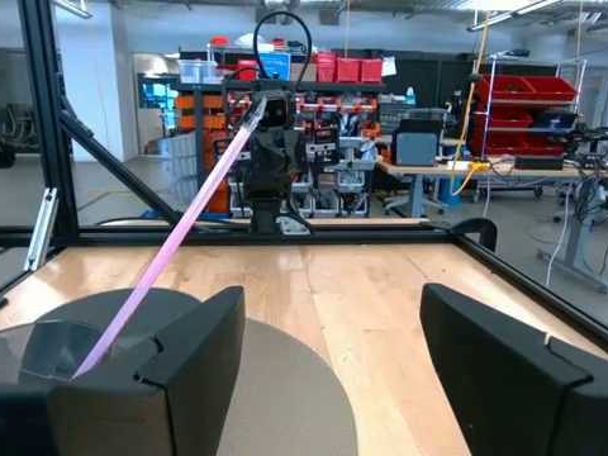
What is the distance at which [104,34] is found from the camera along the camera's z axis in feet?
16.231

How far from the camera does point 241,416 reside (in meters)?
0.348

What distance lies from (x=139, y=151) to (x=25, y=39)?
4898 millimetres

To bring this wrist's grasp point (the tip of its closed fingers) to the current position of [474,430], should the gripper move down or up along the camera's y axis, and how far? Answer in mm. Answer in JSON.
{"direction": "down", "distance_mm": 21}

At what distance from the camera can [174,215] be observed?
76.7cm

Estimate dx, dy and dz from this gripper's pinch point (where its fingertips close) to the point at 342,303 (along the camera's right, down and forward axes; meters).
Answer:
(0.045, 0.084, 0.454)

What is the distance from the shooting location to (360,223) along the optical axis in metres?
0.931

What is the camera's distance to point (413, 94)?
5.184 m

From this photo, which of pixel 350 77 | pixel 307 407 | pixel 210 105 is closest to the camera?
pixel 307 407

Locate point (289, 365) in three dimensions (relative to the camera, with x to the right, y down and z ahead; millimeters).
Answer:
(-15, 142, 421)

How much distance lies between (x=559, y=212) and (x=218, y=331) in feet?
18.616

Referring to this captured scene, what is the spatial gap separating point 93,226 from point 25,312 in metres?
0.348

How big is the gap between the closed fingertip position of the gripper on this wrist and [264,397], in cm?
29.9

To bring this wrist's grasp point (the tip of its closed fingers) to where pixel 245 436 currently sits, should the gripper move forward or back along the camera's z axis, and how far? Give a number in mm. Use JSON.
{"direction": "forward", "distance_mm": 217}

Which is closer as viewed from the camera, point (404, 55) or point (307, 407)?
point (307, 407)

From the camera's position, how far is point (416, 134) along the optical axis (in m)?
2.522

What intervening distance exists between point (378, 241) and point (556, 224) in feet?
14.516

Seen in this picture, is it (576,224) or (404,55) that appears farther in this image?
(404,55)

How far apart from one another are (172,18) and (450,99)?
3.597 m

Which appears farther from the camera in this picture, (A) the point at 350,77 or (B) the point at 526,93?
(B) the point at 526,93

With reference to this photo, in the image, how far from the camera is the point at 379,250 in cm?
77.7

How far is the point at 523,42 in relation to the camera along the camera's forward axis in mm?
5364

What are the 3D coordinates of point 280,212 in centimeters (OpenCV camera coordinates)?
(-4.9, -3.2, 83.4)

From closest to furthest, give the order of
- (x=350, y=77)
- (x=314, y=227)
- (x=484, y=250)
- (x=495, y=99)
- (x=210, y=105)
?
(x=484, y=250) → (x=314, y=227) → (x=350, y=77) → (x=210, y=105) → (x=495, y=99)

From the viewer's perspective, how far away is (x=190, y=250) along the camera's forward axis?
75.1 cm

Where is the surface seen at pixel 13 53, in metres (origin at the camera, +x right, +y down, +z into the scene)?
(-3.492, -2.090, 4.772)

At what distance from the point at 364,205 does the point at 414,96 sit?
3116 millimetres
